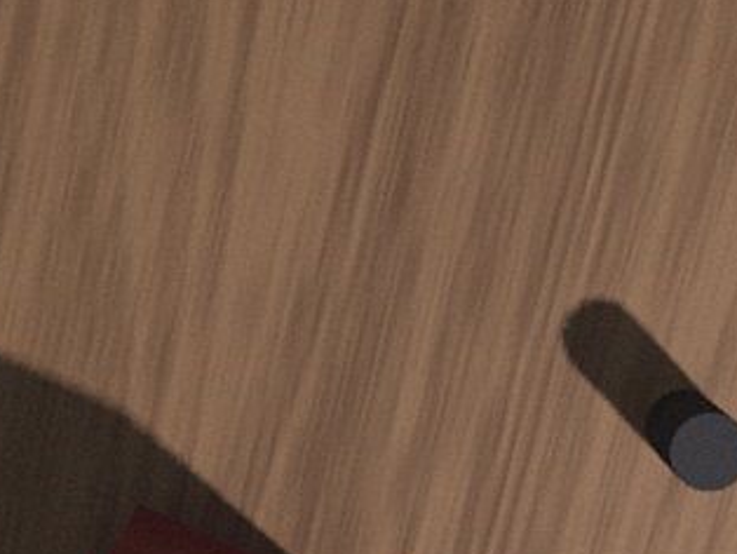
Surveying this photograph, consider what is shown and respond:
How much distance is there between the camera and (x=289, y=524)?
0.962ft

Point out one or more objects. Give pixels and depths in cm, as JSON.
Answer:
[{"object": "cap", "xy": [698, 440], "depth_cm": 26.8}]

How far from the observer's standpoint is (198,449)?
0.953 ft

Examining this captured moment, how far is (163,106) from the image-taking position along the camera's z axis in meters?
0.280

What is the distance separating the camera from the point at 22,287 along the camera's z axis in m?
0.285

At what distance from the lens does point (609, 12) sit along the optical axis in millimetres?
279

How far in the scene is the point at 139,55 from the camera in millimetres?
279
